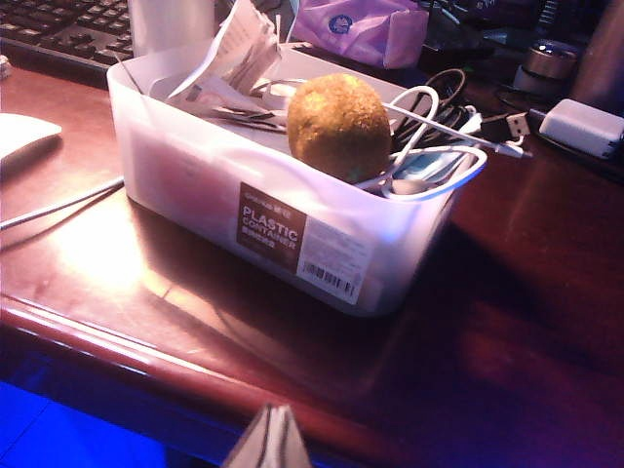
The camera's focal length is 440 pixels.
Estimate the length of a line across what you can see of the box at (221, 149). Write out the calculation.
True size ≈ 21.1 cm
Edges: (109, 89), (422, 257)
Apparent size = sqrt((422 - 109)^2 + (257 - 89)^2) = 355 px
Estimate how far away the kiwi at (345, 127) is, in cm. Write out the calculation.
True size ≈ 5.7 cm
Edges: (287, 137), (387, 121)
Apparent size = sqrt((387 - 287)^2 + (137 - 121)^2) = 101 px
Distance from the camera = focal length * true size / apparent size = 440 * 5.7 / 101 = 24.8 cm
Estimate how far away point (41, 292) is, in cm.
24.4
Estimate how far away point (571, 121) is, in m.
0.49
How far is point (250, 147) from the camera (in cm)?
23.5
